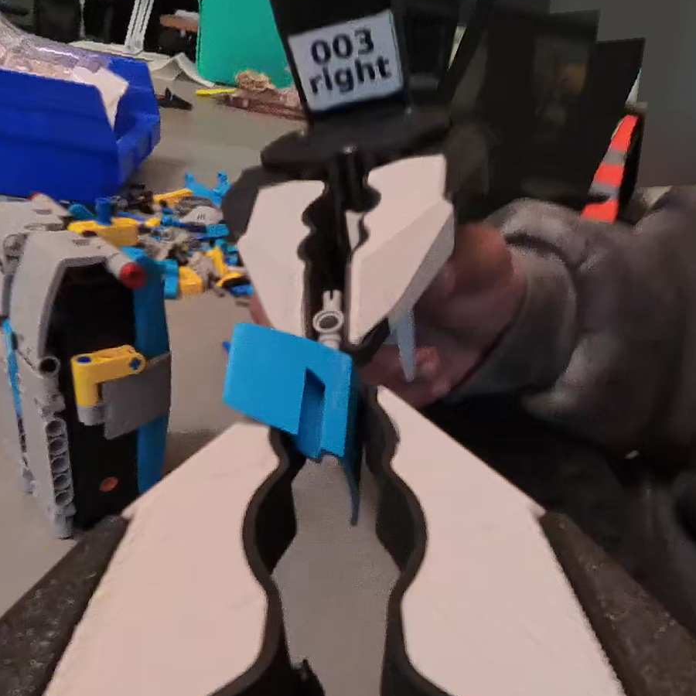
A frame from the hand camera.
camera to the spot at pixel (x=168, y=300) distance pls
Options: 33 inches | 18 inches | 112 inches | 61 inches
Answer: 18 inches
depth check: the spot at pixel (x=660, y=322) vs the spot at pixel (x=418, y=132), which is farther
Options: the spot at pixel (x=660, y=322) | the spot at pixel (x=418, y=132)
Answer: the spot at pixel (x=660, y=322)
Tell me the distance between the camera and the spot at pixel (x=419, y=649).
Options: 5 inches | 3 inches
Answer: 3 inches
